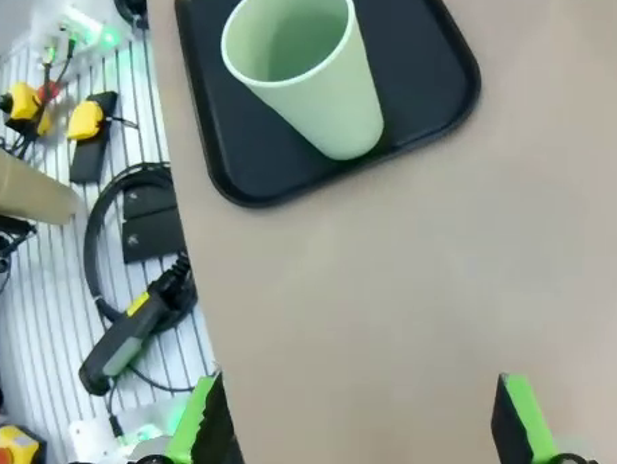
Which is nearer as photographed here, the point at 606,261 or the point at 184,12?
the point at 606,261

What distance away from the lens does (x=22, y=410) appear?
26.89 inches

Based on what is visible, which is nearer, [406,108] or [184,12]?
[406,108]

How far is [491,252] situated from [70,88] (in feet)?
2.483

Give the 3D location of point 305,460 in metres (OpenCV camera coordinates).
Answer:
(-0.005, 0.193, 0.383)

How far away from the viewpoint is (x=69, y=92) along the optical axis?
2.554ft

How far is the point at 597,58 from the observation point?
1.215 feet

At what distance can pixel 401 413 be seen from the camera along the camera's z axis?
0.367m

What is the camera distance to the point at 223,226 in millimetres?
451

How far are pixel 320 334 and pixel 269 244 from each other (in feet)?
0.302

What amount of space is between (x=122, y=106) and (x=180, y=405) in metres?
0.461

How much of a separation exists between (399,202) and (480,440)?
207mm

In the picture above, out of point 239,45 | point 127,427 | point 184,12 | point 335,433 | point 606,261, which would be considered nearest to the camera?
point 239,45

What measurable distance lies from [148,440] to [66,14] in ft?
2.203

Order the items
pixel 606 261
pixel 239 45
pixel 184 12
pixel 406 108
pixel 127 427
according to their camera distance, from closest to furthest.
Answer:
pixel 239 45
pixel 606 261
pixel 406 108
pixel 184 12
pixel 127 427

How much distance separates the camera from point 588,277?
34.1 cm

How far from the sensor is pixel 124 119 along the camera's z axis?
713mm

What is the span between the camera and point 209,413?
0.405ft

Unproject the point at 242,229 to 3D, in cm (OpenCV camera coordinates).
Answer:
(-6.0, -0.3, 44.5)

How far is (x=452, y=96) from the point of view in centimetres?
40.5

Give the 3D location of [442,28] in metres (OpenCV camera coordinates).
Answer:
(0.123, -0.192, 0.420)

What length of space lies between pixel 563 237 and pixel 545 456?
308mm

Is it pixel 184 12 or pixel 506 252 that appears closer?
pixel 506 252
